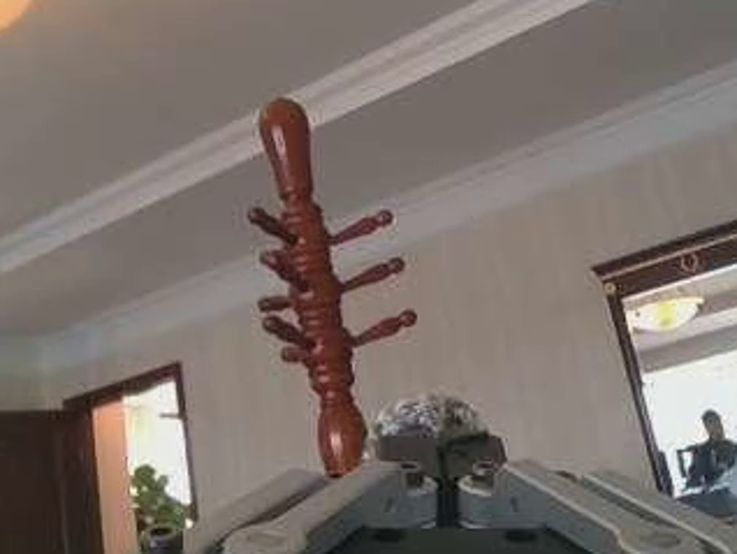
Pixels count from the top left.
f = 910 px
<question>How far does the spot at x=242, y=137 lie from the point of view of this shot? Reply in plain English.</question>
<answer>The spot at x=242, y=137 has a depth from the camera of 3.534 meters.</answer>
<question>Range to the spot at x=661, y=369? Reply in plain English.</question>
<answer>From where the picture was taken, the spot at x=661, y=369 is about 3.480 meters away.</answer>
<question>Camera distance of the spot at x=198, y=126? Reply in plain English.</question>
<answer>In camera coordinates, the spot at x=198, y=126 has a depth of 3.504 meters.</answer>
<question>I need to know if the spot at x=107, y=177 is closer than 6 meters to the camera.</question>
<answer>yes</answer>
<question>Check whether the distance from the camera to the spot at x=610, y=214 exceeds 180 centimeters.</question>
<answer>yes</answer>
